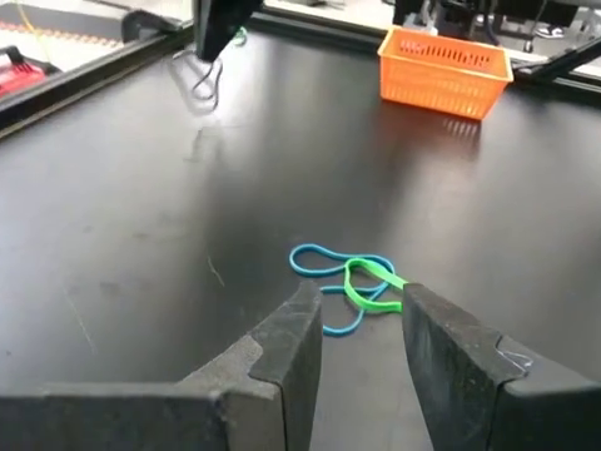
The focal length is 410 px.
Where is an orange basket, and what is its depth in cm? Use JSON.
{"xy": [446, 74], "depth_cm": 44.4}
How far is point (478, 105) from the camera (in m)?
0.461
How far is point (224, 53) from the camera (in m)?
0.556
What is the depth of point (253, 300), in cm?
25.9
